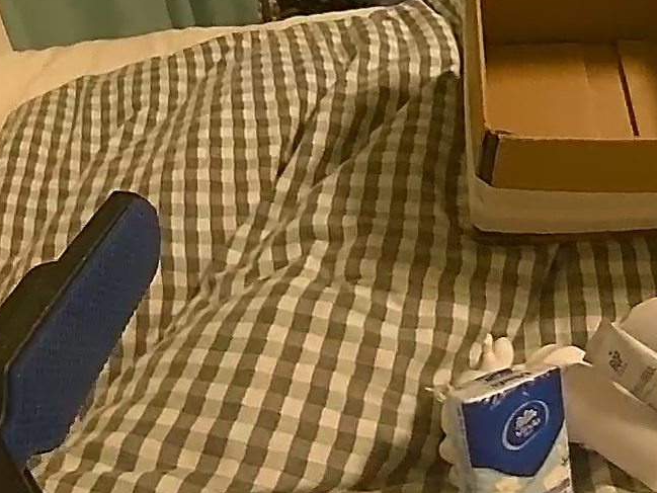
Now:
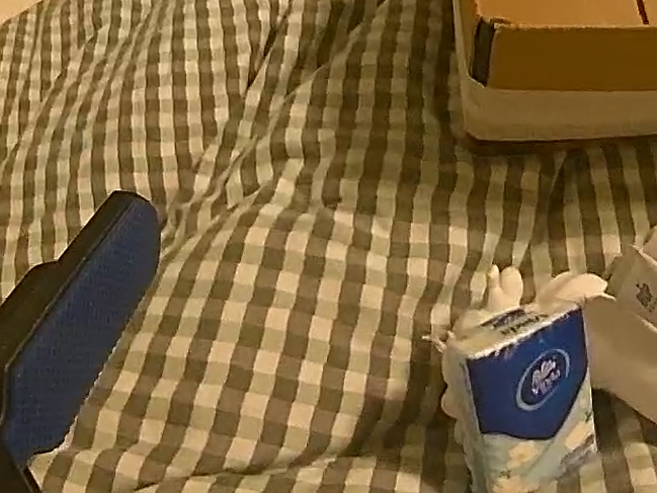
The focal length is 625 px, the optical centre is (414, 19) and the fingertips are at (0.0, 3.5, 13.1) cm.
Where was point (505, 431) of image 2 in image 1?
[493, 466]
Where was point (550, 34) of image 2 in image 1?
[547, 144]
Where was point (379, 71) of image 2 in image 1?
[397, 168]
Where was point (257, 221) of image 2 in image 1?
[288, 291]
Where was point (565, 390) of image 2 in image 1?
[544, 435]
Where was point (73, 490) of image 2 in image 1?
out of view
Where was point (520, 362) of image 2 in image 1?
[507, 409]
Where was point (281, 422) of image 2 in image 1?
[302, 458]
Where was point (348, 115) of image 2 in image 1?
[369, 205]
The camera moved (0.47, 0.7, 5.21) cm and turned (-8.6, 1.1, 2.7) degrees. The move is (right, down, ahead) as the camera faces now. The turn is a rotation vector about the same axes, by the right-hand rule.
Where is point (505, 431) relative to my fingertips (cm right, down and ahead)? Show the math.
Same point in image 1: (493, 466)
Lens distortion: too large to triangulate
Depth by eye ≈ 17.4 cm
Right of the camera ≈ 3.0 cm
Down from the camera ≈ 13.8 cm
From the fingertips = (right, down, depth) - fingertips = (3.0, 13.8, 17.4) - (0.0, 3.5, 13.1) = (3.0, 10.3, 4.3) cm
Between the fingers? no
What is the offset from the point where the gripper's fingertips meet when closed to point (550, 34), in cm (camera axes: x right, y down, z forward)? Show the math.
Same point in image 1: (547, 144)
Lens distortion: too large to triangulate
Depth by eye ≈ 24.4 cm
Right of the camera = (x - centre x) × depth / focal length = (550 - 414) × 24.4 / 625 = 5.3 cm
Down from the camera = (y - centre y) × depth / focal length = (34 - 19) × 24.4 / 625 = 0.6 cm
From the fingertips = (right, down, depth) - fingertips = (5.3, 0.6, 24.4) - (0.0, 3.5, 13.1) = (5.3, -2.9, 11.3) cm
Between the fingers? no
